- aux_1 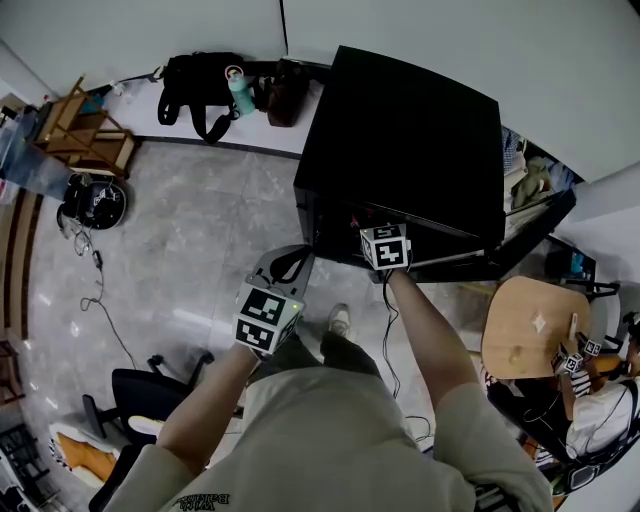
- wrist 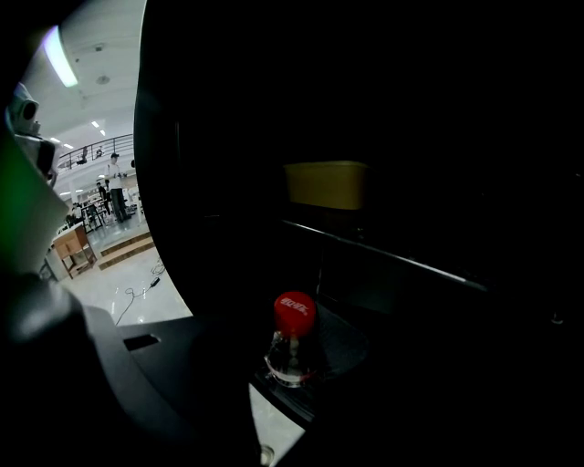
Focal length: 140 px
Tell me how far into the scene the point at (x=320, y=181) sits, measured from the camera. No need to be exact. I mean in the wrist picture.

approximately 0.13 m

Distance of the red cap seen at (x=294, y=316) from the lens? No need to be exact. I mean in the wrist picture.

approximately 0.09 m

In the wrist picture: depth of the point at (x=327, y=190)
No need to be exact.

approximately 0.13 m

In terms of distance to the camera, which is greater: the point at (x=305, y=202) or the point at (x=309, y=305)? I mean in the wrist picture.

the point at (x=305, y=202)

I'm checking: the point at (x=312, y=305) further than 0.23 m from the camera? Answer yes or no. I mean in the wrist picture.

no

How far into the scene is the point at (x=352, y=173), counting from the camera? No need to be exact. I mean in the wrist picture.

approximately 0.12 m

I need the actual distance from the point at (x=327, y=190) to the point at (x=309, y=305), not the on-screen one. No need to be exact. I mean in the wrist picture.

approximately 0.11 m

